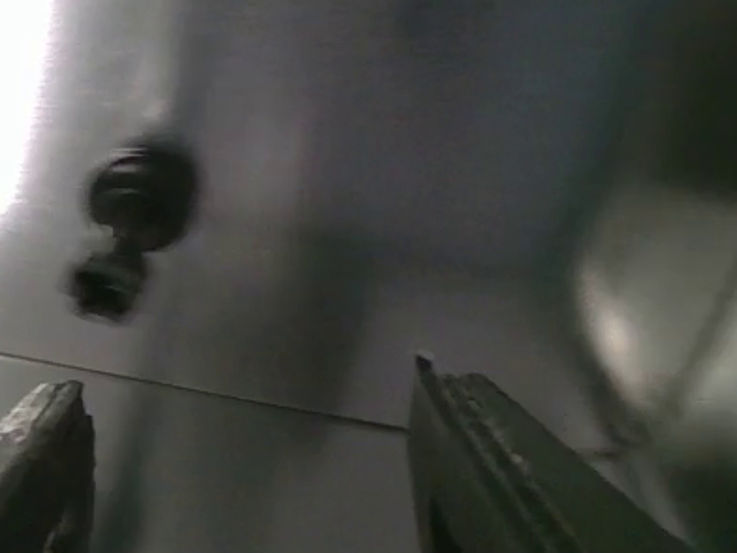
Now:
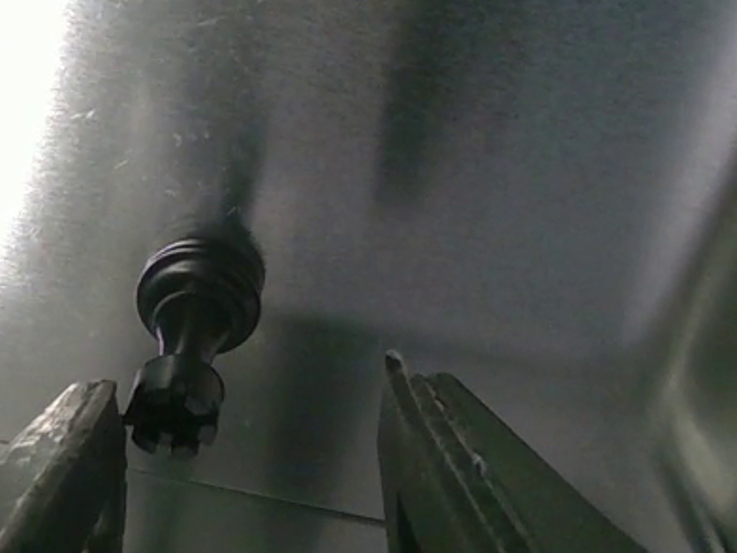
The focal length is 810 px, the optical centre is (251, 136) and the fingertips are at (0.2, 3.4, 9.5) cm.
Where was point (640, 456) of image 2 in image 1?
[557, 349]
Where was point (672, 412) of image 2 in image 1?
[585, 309]
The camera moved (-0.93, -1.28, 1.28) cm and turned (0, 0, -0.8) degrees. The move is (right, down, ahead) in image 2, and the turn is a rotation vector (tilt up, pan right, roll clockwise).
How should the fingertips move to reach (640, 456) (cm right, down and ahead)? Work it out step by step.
In image 1: (557, 349)
Lens distortion: small
Corrected for the turn = (557, 349) rotated by (0, 0, 0.8) degrees = (554, 353)
Shift in y = 353 − 456 = -103 px
Pixels from centre = 353 − 136 = 217 px
Depth = (focal length × move down − pixels from centre × move ahead) / shift = (810 × (-1.28) − 217 × 1.28) / (-103) = (-1036.8 − 277.76) / (-103) = -1314.56 / (-103) = 12.8 cm
Right of the camera = (x − centre x) × depth / focal length = (640 − 251) × 12.8 / 810 = 6.1 cm
Down from the camera = (y − centre y) × depth / focal length = (456 − 136) × 12.8 / 810 = 5.1 cm
Offset = (right, down, depth) − fingertips = (6.1, 5.1, 12.8) − (0.2, 3.4, 9.5) = (5.9, 1.7, 3.3) cm
Between the fingers? no
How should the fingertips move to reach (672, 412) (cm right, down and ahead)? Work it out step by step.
In image 1: (585, 309)
Lens distortion: small
Corrected for the turn = (585, 309) rotated by (0, 0, 0.8) degrees = (583, 314)
Shift in y = 314 − 412 = -98 px
Pixels from centre = 314 − 136 = 178 px
Depth = (focal length × move down − pixels from centre × move ahead) / shift = (810 × (-1.28) − 178 × 1.28) / (-98) = (-1036.8 − 227.84) / (-98) = -1264.64 / (-98) = 12.9 cm
Right of the camera = (x − centre x) × depth / focal length = (672 − 251) × 12.9 / 810 = 6.7 cm
Down from the camera = (y − centre y) × depth / focal length = (412 − 136) × 12.9 / 810 = 4.4 cm
Offset = (right, down, depth) − fingertips = (6.7, 4.4, 12.9) − (0.2, 3.4, 9.5) = (6.5, 1.0, 3.4) cm
Between the fingers? no
